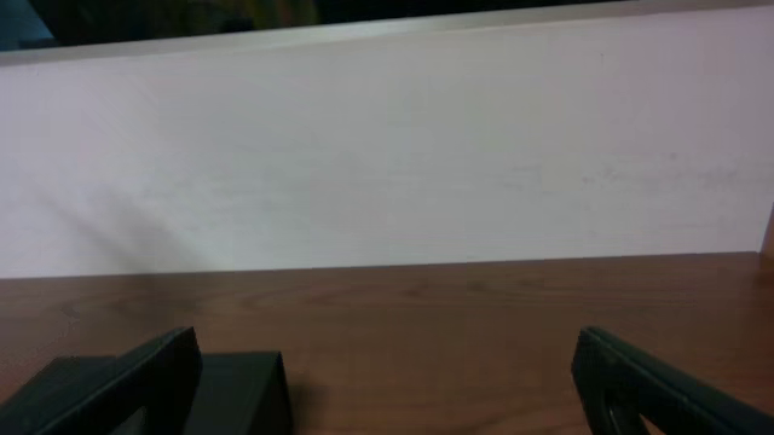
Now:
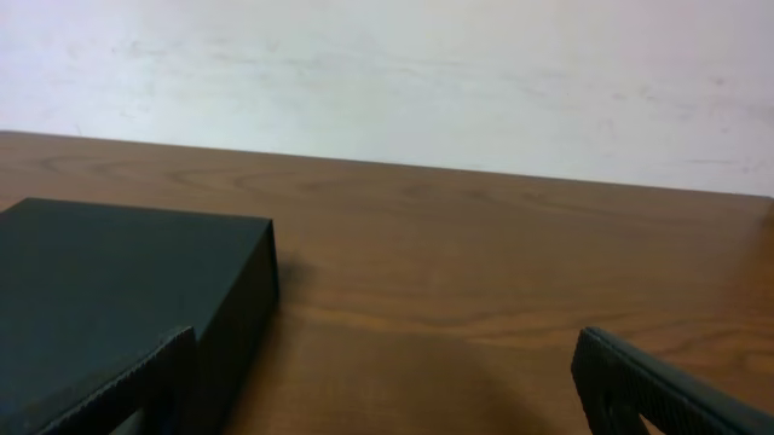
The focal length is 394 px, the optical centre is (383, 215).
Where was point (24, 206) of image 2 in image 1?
[51, 367]
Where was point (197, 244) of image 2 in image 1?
[212, 387]
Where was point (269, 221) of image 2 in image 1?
[277, 355]
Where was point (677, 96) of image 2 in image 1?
[640, 172]
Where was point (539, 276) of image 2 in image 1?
[544, 367]
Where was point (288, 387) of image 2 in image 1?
out of view
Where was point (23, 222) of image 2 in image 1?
[51, 386]
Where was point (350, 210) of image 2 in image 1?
[354, 321]
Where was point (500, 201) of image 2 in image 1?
[496, 291]
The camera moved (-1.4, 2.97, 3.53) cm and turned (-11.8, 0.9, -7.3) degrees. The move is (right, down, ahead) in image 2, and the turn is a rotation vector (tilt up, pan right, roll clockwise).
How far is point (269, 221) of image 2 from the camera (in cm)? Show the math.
Same point in image 1: (277, 355)
Lens distortion: small
Corrected for the turn = (277, 355) rotated by (11.8, -0.9, 7.3) degrees = (264, 255)
Parallax in y = 255 - 221 = 34 px
Pixels from centre = 255 - 215 = 40 px
Depth = (focal length * move down - pixels from centre * move ahead) / parallax = (394 * 2.97 - 40 * 3.53) / 34 = (1170.18 - 141.2) / 34 = 1028.98 / 34 = 30.3 cm
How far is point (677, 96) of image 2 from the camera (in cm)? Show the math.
Same point in image 1: (640, 172)
Lens distortion: small
Corrected for the turn = (640, 172) rotated by (11.8, -0.9, 7.3) degrees = (649, 122)
Parallax in x = 649 - 677 = -28 px
Pixels from centre = 649 - 383 = 266 px
Depth = (focal length * move right - pixels from centre * move ahead) / parallax = (394 * (-1.4) - 266 * 3.53) / (-28) = (-551.6 - 938.98) / (-28) = -1490.58 / (-28) = 53.2 cm
